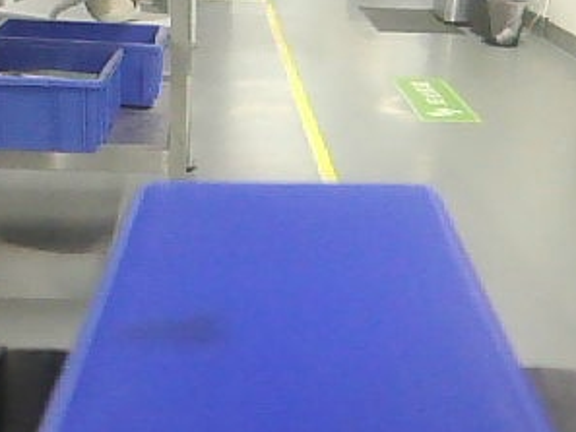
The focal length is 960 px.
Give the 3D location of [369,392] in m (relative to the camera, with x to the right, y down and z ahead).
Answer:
(0.007, 0.015, 0.082)

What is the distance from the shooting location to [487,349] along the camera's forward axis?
89mm

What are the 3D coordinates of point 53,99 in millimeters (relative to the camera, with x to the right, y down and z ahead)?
(-498, -247, 2038)

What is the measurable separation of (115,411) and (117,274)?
0.081 ft

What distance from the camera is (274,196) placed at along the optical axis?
4.78 inches

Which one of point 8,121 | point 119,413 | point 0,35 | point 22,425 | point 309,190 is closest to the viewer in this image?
point 119,413

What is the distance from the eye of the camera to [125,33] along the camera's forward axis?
2589 mm

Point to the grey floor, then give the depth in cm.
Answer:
(538, 241), 277.4 cm

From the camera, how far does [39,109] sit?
80.57 inches

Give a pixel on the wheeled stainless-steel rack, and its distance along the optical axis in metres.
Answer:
(187, 49), 2.111 metres

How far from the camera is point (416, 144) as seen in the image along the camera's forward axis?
11.558ft

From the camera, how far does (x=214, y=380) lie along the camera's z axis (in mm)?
83

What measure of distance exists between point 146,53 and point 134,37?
0.206 m

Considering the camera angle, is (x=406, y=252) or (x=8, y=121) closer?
(x=406, y=252)

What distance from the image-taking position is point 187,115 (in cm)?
216.5

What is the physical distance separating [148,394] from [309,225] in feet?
0.124

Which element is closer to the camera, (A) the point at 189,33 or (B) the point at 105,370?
(B) the point at 105,370

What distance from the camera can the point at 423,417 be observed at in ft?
0.258
